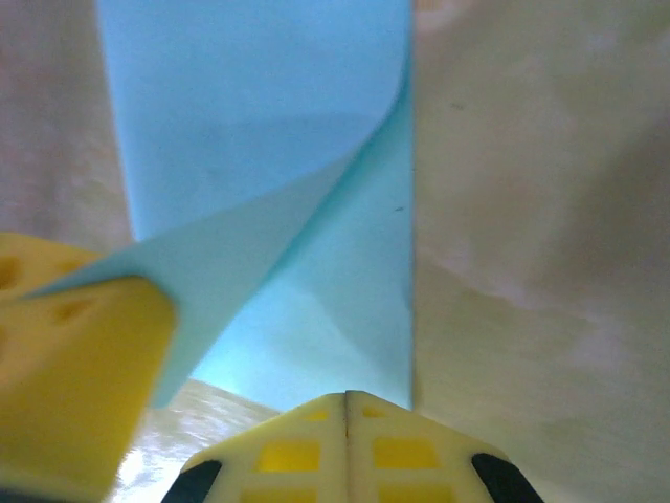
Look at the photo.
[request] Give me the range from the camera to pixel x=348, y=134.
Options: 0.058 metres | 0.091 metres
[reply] 0.091 metres
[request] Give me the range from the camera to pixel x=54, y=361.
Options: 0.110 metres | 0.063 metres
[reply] 0.063 metres
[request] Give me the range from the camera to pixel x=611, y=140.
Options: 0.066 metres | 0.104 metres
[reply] 0.066 metres
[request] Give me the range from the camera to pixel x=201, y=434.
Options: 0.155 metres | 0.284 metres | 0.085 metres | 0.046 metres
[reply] 0.155 metres
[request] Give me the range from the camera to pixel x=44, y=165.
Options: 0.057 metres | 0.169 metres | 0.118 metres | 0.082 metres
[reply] 0.169 metres
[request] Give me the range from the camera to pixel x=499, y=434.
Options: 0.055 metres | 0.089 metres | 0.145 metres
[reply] 0.089 metres
